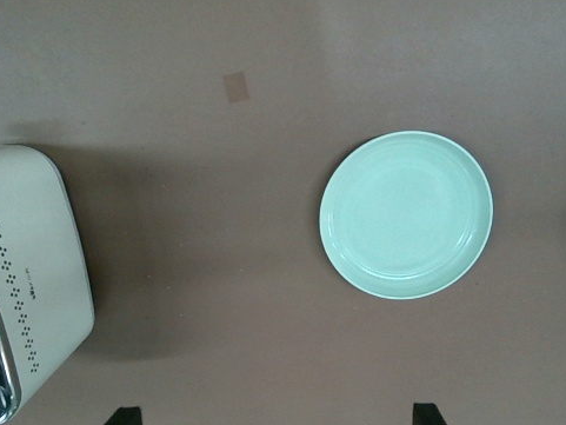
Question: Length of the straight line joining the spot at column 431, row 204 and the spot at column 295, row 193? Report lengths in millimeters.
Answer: 159

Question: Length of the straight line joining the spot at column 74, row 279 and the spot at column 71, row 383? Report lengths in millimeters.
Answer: 188

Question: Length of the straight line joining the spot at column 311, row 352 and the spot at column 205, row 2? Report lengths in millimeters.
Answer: 431

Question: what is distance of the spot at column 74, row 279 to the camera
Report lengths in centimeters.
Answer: 52.5

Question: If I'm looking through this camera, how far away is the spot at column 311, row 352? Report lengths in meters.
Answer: 0.589

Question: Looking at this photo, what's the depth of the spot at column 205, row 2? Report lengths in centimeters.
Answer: 49.8

